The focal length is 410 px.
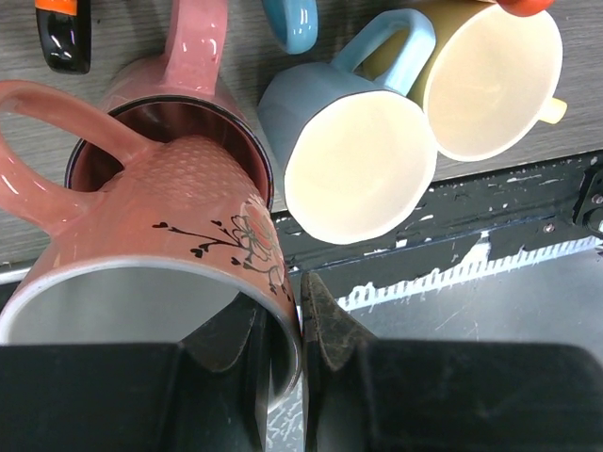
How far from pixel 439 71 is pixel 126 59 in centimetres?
18.1

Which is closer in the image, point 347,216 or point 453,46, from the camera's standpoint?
point 453,46

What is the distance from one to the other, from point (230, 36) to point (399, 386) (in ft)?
0.854

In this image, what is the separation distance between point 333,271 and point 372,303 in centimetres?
7.2

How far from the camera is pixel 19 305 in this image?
9.7 cm

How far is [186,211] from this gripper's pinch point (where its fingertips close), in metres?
0.049

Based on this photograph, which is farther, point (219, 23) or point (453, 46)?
point (453, 46)

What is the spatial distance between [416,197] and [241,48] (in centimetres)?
14.6

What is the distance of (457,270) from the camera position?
440 millimetres

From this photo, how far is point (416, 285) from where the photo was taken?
0.433 m

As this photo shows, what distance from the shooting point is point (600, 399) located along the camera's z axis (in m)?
0.032

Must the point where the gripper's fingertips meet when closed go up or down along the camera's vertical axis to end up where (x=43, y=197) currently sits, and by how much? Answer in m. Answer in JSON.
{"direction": "up", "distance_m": 0.026}

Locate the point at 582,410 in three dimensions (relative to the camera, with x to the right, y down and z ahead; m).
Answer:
(0.021, 0.014, 0.031)

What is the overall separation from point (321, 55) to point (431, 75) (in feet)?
0.342

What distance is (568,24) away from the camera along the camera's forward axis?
324 millimetres

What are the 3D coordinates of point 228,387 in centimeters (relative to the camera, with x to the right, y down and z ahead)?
(-1.2, 2.6, 6.5)

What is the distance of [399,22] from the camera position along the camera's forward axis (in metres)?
0.197

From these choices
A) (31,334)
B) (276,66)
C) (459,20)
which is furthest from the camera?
(276,66)

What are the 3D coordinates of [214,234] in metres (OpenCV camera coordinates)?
(-0.024, 0.002, 0.110)

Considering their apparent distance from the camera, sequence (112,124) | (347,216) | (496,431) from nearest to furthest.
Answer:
(496,431) → (112,124) → (347,216)

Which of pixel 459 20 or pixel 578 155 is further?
pixel 578 155

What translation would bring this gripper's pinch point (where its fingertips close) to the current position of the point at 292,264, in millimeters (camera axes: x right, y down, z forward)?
(-2, 16, 219)

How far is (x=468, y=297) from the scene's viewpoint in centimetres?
47.0

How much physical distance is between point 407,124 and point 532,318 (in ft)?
1.493

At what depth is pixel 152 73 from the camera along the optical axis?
0.184 meters

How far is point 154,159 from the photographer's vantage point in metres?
0.142

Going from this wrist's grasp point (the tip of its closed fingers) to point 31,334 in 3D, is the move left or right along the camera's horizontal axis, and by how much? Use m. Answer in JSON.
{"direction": "left", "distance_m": 0.069}
